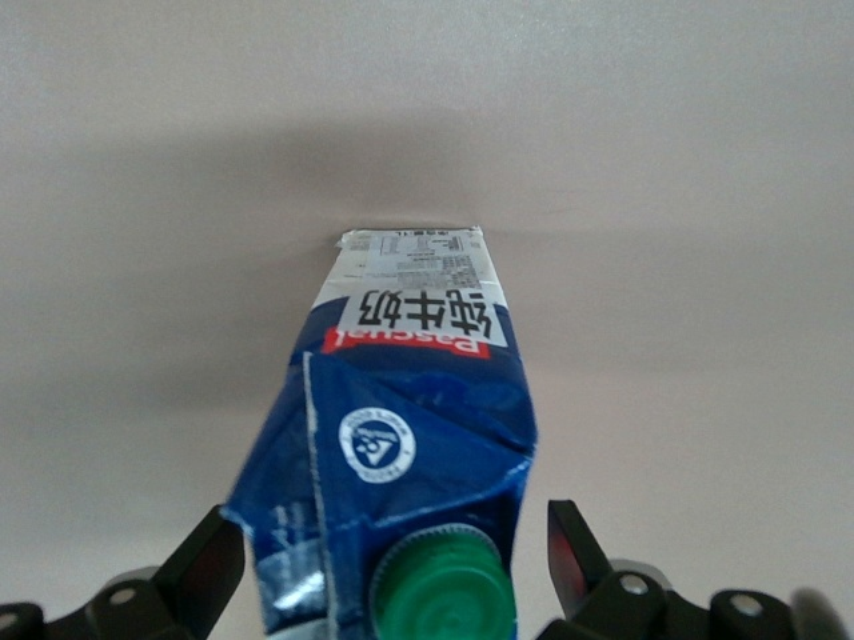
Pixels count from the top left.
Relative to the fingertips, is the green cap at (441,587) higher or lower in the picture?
Lower
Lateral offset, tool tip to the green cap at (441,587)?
Right 1.3 centimeters
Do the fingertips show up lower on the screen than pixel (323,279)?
Yes
